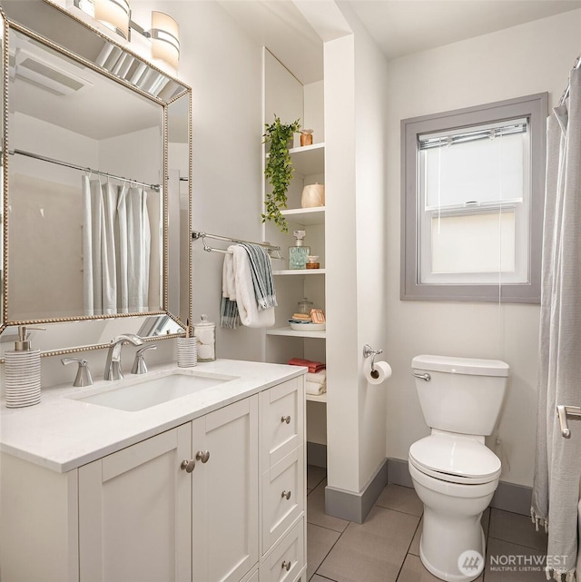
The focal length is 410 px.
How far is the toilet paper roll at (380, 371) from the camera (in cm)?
207.8
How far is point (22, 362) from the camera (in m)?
1.06
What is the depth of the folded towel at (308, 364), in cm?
238.1
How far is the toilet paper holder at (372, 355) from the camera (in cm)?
212.1
